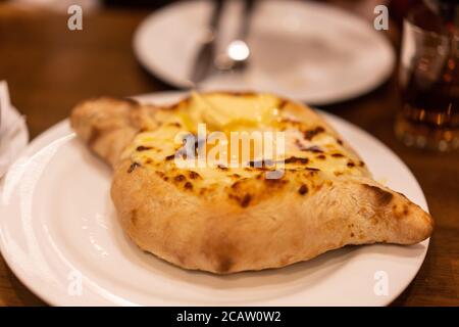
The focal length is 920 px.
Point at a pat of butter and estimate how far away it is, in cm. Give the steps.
Pixel: (233, 110)
Endpoints: (188, 110), (277, 110)
Size in pixels = 277 - 188 = 89 px
Actual size ≈ 6.1 cm
Distance from the camera = focal length · actual size / size in pixels = 920 · 6.1 / 89 = 63.1 cm
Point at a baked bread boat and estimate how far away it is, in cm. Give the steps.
Pixel: (240, 193)
Endpoints: (74, 129), (432, 224)
Size in pixels = √((432 - 74)² + (224 - 129)²) = 370 px
Actual size ≈ 22.3 cm
Distance from the camera = focal length · actual size / size in pixels = 920 · 22.3 / 370 = 55.4 cm
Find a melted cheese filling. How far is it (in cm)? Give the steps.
Pixel: (248, 122)
Endpoints: (138, 134), (362, 162)
Size in pixels = √((362 - 138)² + (162 - 134)²) = 226 px
Actual size ≈ 15.0 cm
Distance from the camera = focal length · actual size / size in pixels = 920 · 15.0 / 226 = 61.1 cm
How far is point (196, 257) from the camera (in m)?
0.54
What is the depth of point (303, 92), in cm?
79.7
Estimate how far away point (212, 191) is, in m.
0.55
